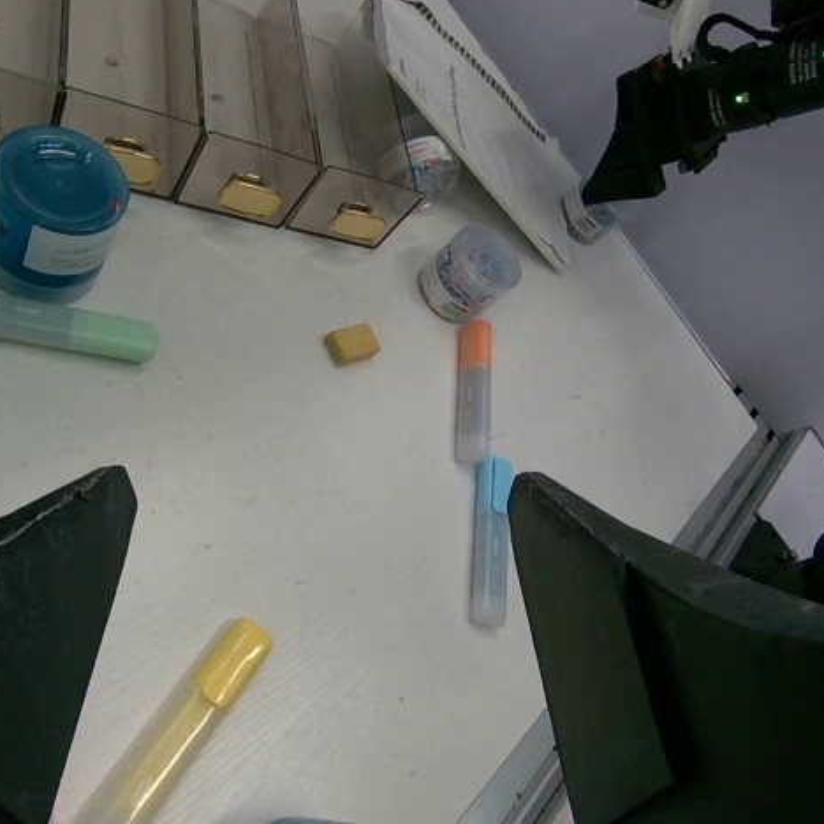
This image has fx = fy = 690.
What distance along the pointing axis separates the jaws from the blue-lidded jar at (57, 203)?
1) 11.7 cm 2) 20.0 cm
2)
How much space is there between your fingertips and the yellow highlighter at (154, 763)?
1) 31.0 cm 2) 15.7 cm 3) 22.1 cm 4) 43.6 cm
3)
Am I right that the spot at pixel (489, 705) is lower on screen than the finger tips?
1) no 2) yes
2)
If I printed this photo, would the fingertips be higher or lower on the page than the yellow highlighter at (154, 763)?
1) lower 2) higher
2)
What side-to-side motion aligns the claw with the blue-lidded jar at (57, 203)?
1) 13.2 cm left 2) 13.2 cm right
1)
